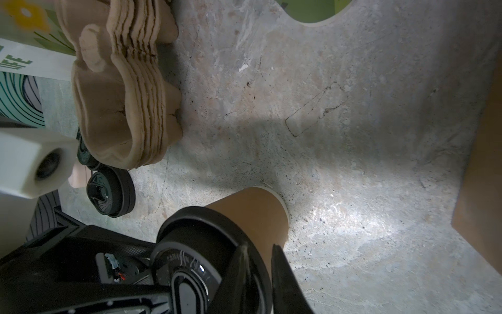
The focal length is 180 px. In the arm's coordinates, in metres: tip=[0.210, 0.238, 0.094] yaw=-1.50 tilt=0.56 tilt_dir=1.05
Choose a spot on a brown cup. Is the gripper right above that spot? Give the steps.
Brown cup: pixel (253, 207)
Going straight down, the gripper lands at: (298, 194)
Gap right in the image ≈ -0.024 m
Gap up in the image ≈ 0.003 m
Image right, in the arm's axes = (cos(yaw), sin(yaw)) = (cos(-1.50), sin(-1.50)) = (0.071, -0.997)
Image up, in the arm's axes = (-sin(yaw), cos(yaw)) = (0.997, 0.071)
Move = gap right · image right + gap up · image up = -0.024 · (0.071, -0.997) + 0.003 · (0.997, 0.071) = (0.001, 0.024) m
Goal = tip + move = (0.210, 0.238) + (0.001, 0.024) = (0.211, 0.262) m
Distance to move = √(0.001² + 0.024²) = 0.024 m
Lined up (within 0.02 m)? 0.024 ≥ 0.02, so no
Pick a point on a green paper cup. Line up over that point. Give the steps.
Green paper cup: pixel (314, 13)
Going straight down, the gripper lands at: (298, 194)
Gap right in the image ≈ 0.012 m
Gap up in the image ≈ 0.137 m
Image right, in the arm's axes = (cos(yaw), sin(yaw)) = (cos(-1.50), sin(-1.50)) = (0.071, -0.997)
Image up, in the arm's axes = (-sin(yaw), cos(yaw)) = (0.997, 0.071)
Move = gap right · image right + gap up · image up = 0.012 · (0.071, -0.997) + 0.137 · (0.997, 0.071) = (0.137, -0.002) m
Goal = tip + move = (0.210, 0.238) + (0.137, -0.002) = (0.347, 0.236) m
Distance to move = √(0.137² + (-0.002)²) = 0.137 m
Lined up already (within 0.02 m)? 0.137 ≥ 0.02, so no
